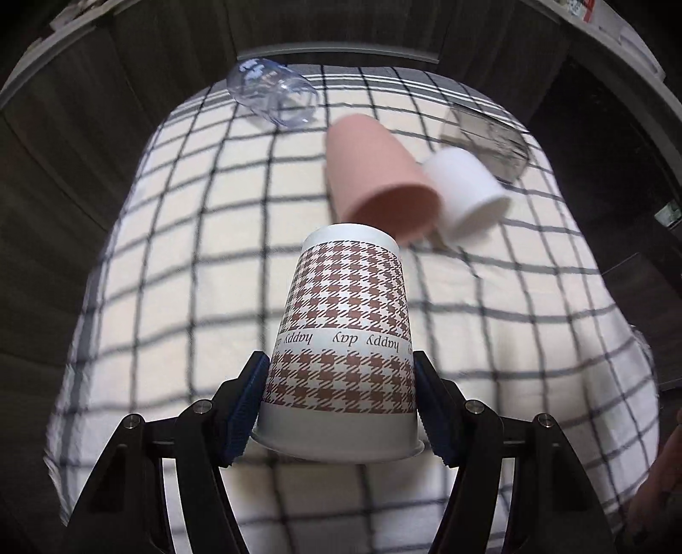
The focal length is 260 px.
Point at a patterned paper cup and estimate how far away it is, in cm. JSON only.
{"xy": [339, 391], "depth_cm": 7.7}
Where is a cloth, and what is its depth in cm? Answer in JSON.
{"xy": [515, 316], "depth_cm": 18.4}
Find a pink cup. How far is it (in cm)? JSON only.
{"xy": [380, 187], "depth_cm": 13.6}
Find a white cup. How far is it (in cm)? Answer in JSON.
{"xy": [474, 200], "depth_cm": 15.0}
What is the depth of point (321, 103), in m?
0.271
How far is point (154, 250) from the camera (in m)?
0.193
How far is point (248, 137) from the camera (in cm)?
24.4
